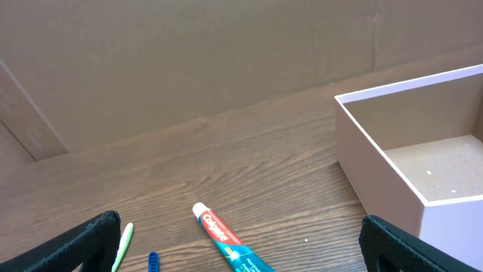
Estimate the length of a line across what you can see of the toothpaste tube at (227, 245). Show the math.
Actual span ≈ 2.3 cm
Edges: (221, 252), (236, 236)
Span in pixels = √((236 - 221)² + (252 - 236)²) = 22 px
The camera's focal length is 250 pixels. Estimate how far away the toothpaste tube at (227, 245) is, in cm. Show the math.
Distance from the camera = focal length × actual span / span in pixels = 250 × 2.3 / 22 = 26.1 cm
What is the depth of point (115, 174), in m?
0.482
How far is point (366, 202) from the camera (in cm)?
26.5
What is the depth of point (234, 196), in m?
0.348
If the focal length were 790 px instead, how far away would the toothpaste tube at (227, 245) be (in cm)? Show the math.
Distance from the camera = focal length × actual span / span in pixels = 790 × 2.3 / 22 = 82.6 cm
